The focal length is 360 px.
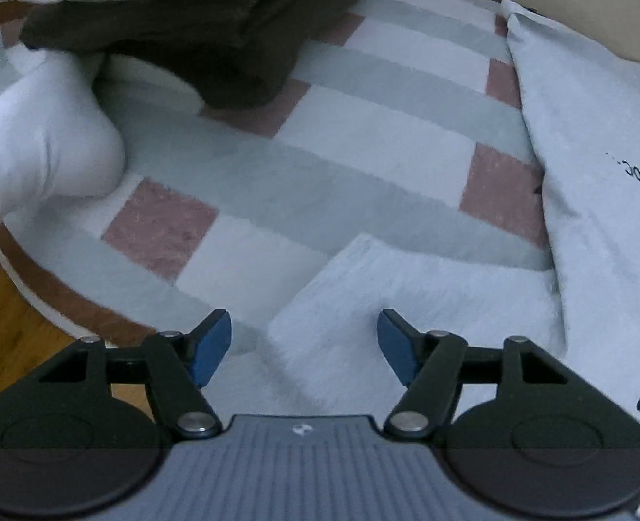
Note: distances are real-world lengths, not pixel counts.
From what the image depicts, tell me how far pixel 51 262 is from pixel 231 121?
0.529 feet

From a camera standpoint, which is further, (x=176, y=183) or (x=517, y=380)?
(x=176, y=183)

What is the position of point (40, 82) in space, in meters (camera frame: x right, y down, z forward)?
(-0.180, -0.115, 0.161)

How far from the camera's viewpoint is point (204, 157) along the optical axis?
9.00 inches

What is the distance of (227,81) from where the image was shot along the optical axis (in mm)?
219

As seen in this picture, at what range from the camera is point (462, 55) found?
1.000ft

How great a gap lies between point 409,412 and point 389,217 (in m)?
0.159

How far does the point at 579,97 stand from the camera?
0.949ft

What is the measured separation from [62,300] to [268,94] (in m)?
0.193

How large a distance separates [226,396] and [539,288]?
0.186 meters

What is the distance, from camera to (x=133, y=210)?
0.685 ft

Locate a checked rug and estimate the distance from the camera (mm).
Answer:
(344,135), 241 mm

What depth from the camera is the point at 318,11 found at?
23.4 centimetres

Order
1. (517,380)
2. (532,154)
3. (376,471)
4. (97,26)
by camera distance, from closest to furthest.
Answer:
(376,471), (517,380), (97,26), (532,154)

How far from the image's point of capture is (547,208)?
0.220 m

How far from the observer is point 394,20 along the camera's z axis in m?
0.326

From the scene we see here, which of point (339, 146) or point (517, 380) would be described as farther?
point (339, 146)

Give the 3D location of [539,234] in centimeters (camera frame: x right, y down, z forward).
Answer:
(15.0, -1.6, 21.5)
